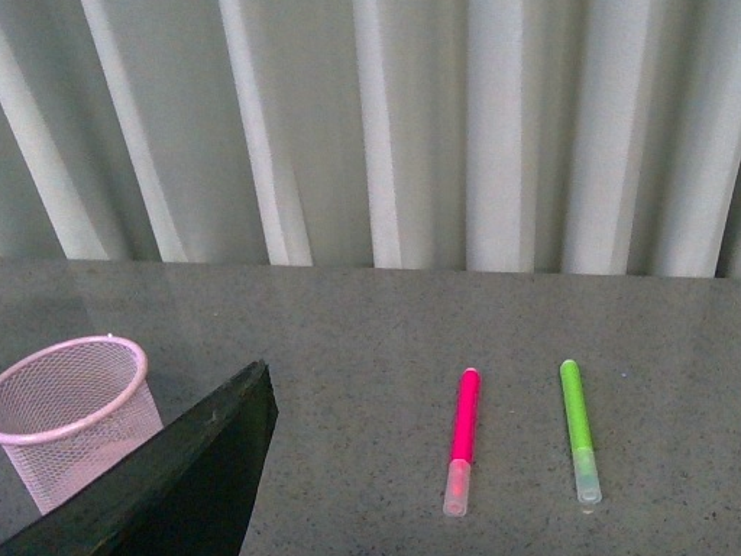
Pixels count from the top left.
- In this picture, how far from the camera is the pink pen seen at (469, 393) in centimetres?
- 46.2 centimeters
